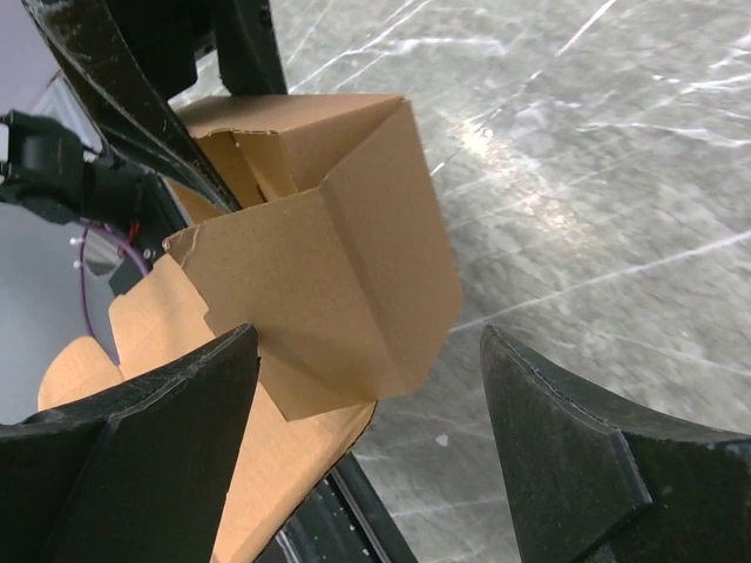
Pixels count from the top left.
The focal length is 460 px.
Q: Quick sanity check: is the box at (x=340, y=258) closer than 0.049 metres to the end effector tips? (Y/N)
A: Y
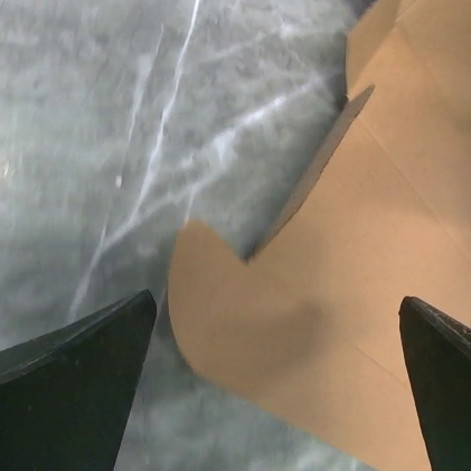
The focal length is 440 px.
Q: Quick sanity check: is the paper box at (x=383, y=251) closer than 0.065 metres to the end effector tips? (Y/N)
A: N
